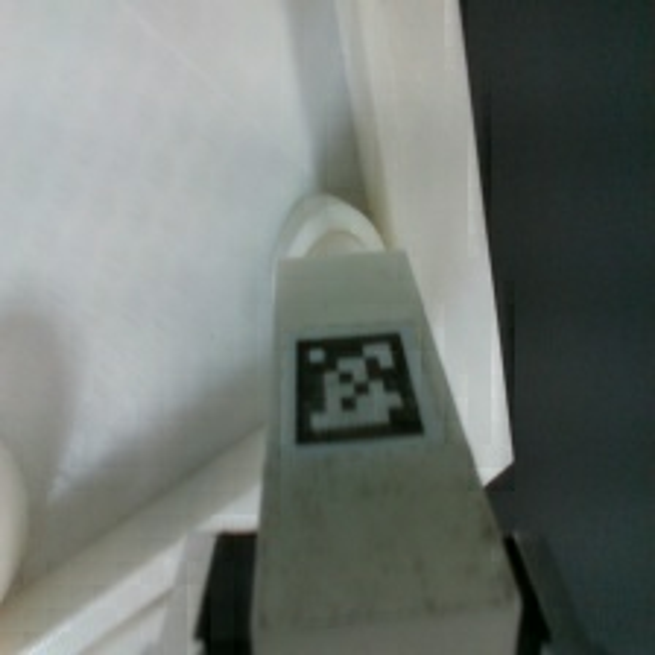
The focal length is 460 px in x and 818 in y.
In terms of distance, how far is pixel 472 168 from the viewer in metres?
0.128

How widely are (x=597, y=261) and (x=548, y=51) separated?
48mm

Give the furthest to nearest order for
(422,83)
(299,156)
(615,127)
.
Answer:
(615,127) → (299,156) → (422,83)

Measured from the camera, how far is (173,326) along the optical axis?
5.59 inches

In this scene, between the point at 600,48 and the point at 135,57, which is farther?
the point at 600,48

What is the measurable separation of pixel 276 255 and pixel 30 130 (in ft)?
0.232

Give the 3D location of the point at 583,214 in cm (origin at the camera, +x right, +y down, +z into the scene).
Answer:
(9.1, -2.2, 16.8)

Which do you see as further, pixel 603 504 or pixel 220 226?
pixel 603 504

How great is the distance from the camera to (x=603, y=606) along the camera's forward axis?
7.52 inches

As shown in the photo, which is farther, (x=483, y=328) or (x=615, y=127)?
(x=615, y=127)

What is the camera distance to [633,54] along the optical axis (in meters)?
0.164

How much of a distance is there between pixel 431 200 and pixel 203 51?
0.231 feet

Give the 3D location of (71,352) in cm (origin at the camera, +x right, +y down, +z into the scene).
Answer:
(-7.7, 0.5, 13.8)

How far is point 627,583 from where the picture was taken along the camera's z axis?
0.629 feet

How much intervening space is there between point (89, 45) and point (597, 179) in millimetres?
169

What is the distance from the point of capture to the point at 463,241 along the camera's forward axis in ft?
0.428

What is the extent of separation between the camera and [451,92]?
0.408 feet

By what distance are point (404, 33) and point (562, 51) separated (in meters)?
0.072

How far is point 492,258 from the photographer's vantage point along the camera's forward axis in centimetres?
16.4

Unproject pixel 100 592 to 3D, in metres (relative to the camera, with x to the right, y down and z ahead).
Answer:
(-0.061, 0.040, 0.123)

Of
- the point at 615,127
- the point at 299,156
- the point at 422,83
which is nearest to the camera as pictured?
the point at 422,83

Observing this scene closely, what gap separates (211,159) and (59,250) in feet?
0.150

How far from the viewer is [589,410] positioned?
0.178 meters
